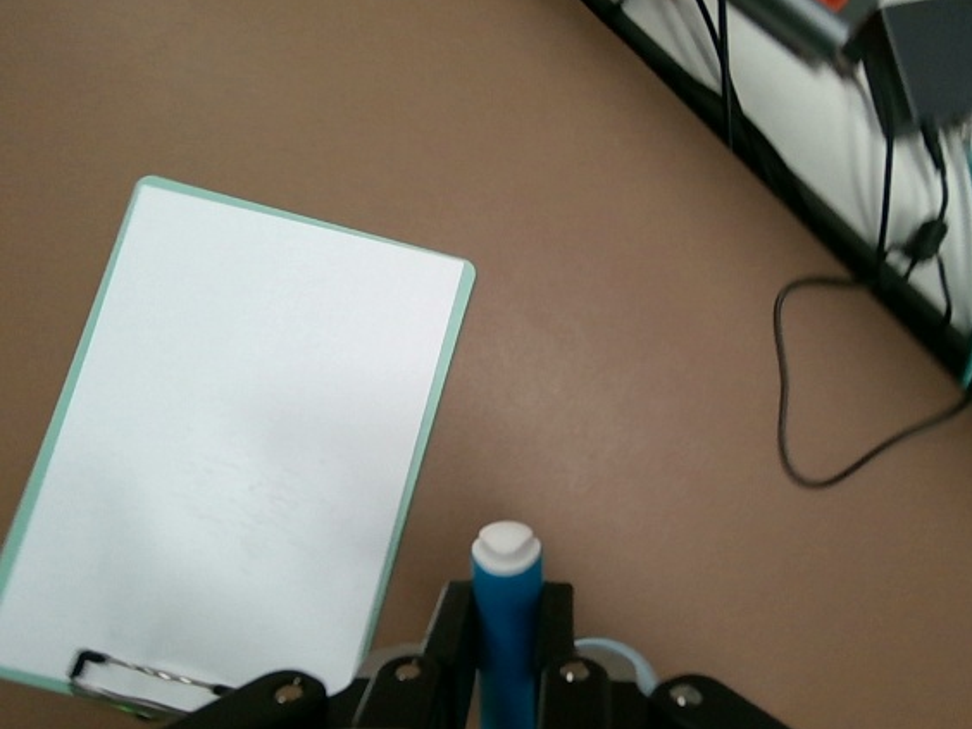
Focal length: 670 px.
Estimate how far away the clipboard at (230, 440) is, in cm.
39.7
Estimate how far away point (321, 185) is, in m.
0.43
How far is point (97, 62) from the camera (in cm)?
43.0
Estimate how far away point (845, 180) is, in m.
0.45
